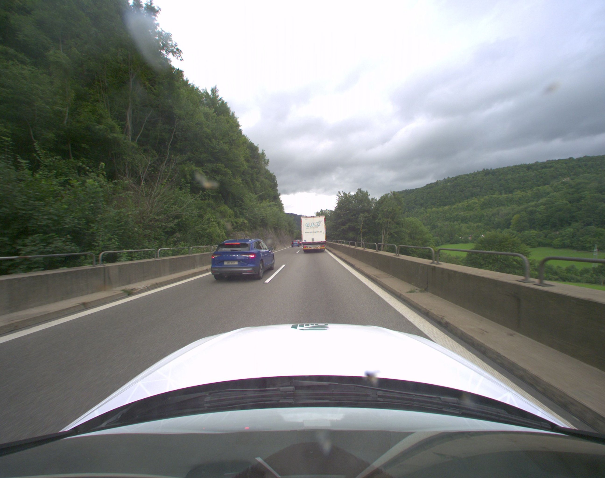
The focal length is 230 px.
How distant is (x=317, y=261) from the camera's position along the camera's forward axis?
15.3 metres

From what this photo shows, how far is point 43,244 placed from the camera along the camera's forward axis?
8.17 metres

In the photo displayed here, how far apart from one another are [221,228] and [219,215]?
1.46 meters

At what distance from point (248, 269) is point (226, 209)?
19.2 metres

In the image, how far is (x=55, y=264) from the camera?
9.24 metres

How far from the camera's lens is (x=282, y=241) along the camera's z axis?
52035 mm

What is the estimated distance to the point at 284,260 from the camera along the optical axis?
17.1 metres

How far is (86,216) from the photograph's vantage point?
10.3 m

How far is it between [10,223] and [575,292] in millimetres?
14863

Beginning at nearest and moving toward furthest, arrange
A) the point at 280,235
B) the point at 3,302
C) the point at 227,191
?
the point at 3,302
the point at 227,191
the point at 280,235

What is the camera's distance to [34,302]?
16.1 feet

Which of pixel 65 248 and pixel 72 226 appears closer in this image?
pixel 65 248

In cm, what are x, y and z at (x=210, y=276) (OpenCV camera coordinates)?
(-302, 120, 708)

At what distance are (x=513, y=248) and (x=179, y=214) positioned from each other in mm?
83303

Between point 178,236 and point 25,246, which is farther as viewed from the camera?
point 178,236

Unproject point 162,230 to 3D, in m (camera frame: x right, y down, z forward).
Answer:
(-10.39, -0.52, 16.34)

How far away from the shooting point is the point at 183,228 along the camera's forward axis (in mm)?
17617

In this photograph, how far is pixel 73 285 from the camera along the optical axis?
18.7 ft

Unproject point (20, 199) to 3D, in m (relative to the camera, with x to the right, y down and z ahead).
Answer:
(-10.22, -1.34, 8.07)

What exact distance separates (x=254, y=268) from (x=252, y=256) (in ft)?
1.33

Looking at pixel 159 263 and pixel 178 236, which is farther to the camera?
pixel 178 236

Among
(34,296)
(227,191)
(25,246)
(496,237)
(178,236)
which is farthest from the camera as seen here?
(496,237)

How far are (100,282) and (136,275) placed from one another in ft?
4.30
